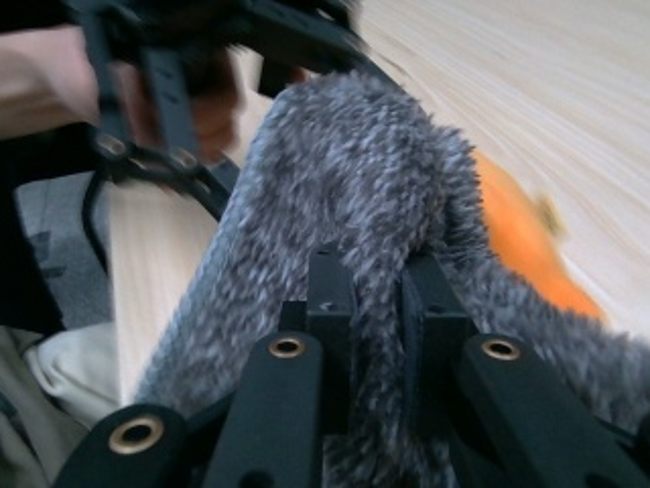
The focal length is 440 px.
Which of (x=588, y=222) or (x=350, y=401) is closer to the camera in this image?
(x=350, y=401)

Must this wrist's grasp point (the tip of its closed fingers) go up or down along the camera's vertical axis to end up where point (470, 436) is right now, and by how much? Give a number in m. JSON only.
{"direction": "down", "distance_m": 0.022}

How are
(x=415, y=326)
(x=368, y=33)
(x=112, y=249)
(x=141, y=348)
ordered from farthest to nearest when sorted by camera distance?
(x=368, y=33) → (x=112, y=249) → (x=141, y=348) → (x=415, y=326)

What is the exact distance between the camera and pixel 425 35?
44.0cm

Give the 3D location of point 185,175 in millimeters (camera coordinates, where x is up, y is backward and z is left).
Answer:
(22, -145, 46)

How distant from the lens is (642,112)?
0.300 meters

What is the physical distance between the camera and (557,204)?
253mm

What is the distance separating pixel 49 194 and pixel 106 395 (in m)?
1.589

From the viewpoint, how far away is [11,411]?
0.991 ft

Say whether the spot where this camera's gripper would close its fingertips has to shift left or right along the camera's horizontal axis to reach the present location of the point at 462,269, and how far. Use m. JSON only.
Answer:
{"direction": "right", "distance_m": 0.024}

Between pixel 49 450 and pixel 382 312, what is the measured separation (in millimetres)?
303

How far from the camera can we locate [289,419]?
0.175 feet

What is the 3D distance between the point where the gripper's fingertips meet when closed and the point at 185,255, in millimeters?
182

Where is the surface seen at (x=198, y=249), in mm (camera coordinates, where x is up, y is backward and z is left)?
(-3, -271, 78)

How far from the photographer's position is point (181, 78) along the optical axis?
6.19 inches

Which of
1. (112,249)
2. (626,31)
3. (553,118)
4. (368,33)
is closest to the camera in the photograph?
(112,249)

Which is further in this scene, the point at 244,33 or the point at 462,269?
the point at 244,33

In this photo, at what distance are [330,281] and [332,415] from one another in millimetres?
23

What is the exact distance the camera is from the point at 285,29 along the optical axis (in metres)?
0.177

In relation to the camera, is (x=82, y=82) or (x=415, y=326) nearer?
(x=415, y=326)

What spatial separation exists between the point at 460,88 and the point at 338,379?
33.8 centimetres

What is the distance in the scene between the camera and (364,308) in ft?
0.283

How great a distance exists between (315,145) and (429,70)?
1.046 feet

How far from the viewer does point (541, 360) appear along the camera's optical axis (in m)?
0.065

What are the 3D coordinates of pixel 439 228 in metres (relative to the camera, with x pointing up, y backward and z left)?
(0.003, -0.098, -0.026)

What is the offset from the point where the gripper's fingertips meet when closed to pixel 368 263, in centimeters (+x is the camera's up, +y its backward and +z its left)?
(0.3, 2.3, -0.1)

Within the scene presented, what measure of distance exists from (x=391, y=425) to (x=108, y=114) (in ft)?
0.417
